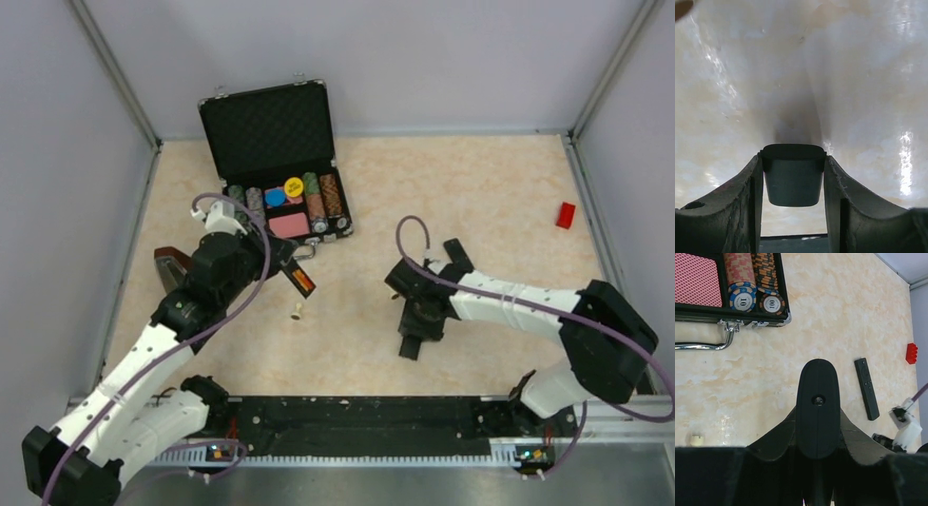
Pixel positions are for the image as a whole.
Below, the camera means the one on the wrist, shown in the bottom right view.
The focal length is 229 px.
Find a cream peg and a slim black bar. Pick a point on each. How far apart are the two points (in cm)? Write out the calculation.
Cream peg: pixel (697, 439), depth ≈ 27.9 cm
Slim black bar: pixel (866, 389), depth ≈ 54.3 cm
Difference across the image ≈ 26.9 cm
Depth difference = 54.3 - 27.9 = 26.4 cm
Distance = √(difference across the image² + depth difference²) = √(26.9² + 26.4²) = 37.7 cm
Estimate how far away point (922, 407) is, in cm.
81.8
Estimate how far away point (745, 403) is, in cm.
33.9
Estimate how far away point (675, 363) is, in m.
0.28
